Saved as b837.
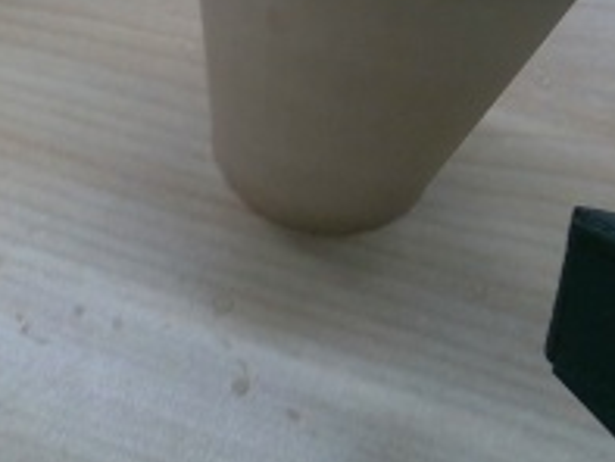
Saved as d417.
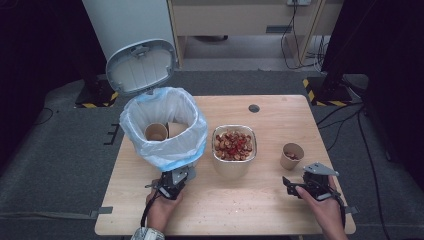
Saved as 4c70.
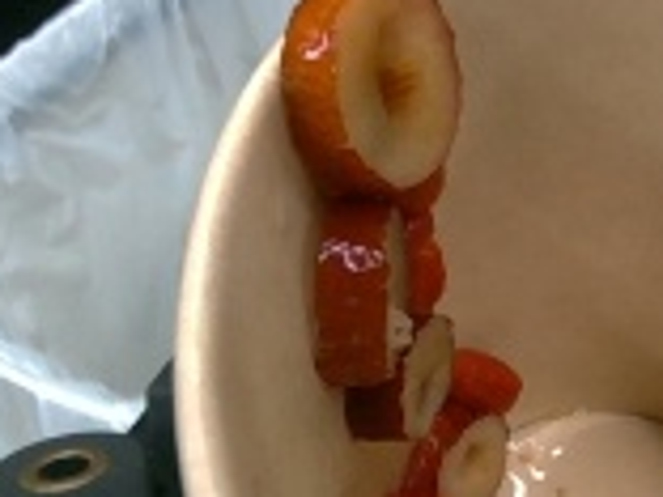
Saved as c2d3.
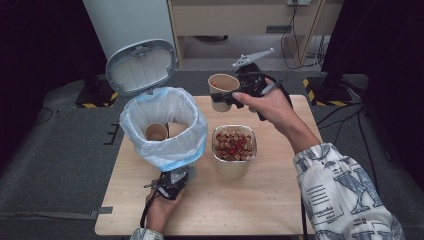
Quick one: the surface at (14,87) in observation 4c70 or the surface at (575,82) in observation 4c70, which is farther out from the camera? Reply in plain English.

The surface at (14,87) in observation 4c70 is the farther one.

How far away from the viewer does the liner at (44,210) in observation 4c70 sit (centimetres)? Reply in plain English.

Its depth is about 32.6 cm.

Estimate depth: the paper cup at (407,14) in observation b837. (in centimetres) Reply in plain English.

The depth is 9.2 cm.

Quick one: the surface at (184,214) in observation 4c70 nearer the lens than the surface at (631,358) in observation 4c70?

No.

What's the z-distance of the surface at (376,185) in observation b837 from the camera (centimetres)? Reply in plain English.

14.0 cm from the camera.

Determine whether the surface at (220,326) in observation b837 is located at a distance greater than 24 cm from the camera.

No.

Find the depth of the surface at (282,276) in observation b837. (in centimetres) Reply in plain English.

About 15.2 cm from the camera.

